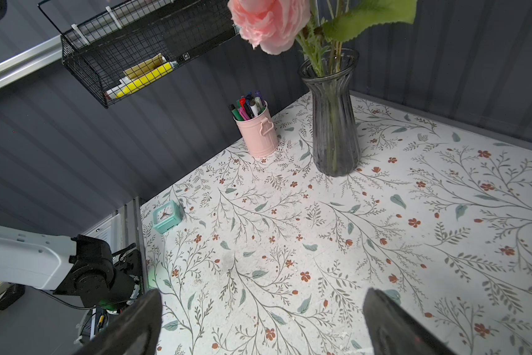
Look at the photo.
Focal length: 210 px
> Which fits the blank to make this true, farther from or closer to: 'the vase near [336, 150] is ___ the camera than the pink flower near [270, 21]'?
farther from
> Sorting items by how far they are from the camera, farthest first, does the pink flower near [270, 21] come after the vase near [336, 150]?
yes
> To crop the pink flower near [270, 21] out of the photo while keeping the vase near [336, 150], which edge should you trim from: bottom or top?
top
